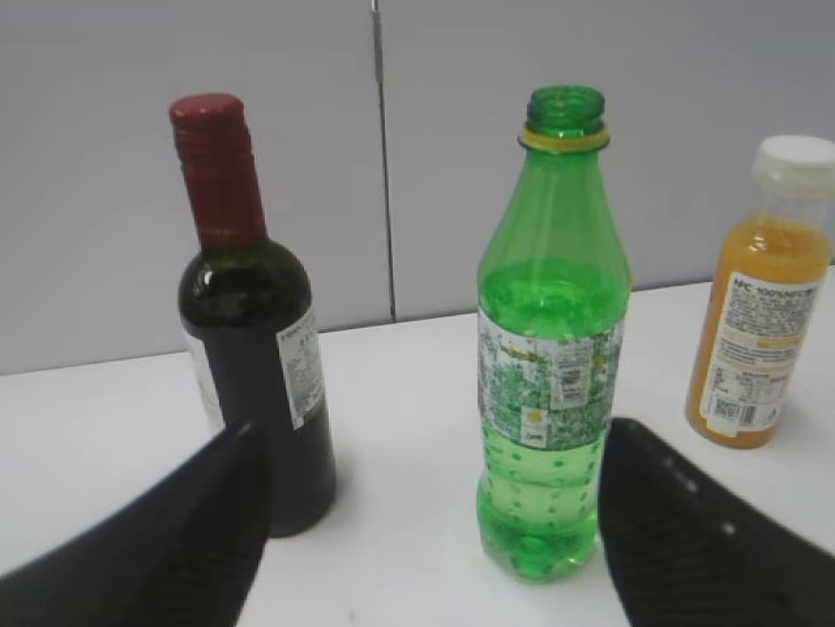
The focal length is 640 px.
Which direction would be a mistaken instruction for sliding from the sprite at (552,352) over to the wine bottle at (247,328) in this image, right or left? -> right
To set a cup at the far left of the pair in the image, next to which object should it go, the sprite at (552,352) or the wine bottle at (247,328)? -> the wine bottle
